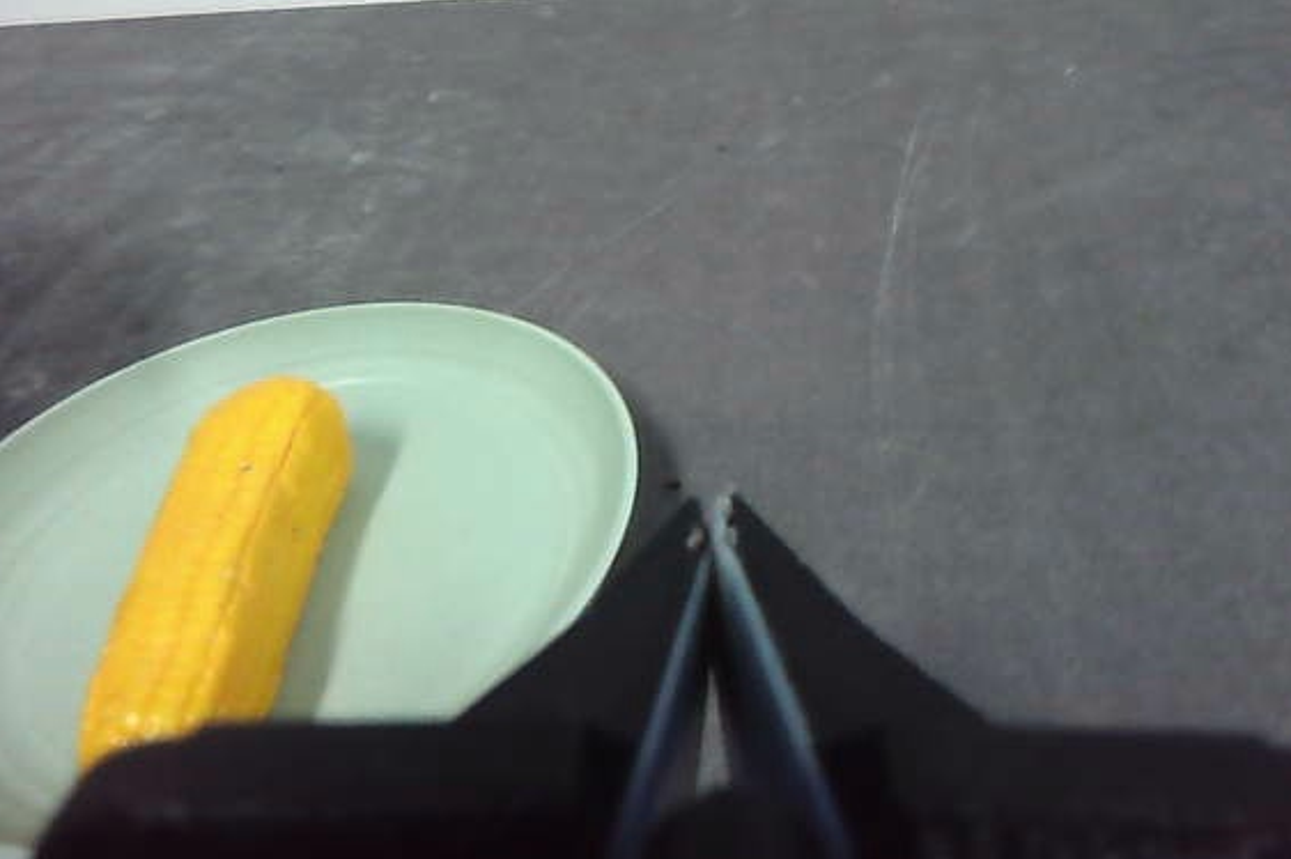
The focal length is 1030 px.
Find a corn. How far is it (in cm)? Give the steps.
Pixel: (207, 612)
Edge pixels: (141, 555), (299, 611)
Span in pixels = √((299 - 141)² + (611 - 555)²) = 168 px
Real span ≈ 3.9 cm
Distance from the camera = focal length · real span / span in pixels = 1030 · 3.9 / 168 = 23.9 cm
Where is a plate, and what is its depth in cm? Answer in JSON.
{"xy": [483, 515], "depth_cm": 30.3}
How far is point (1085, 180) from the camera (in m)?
0.456
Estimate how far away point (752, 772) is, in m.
0.101
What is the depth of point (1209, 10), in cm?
62.8
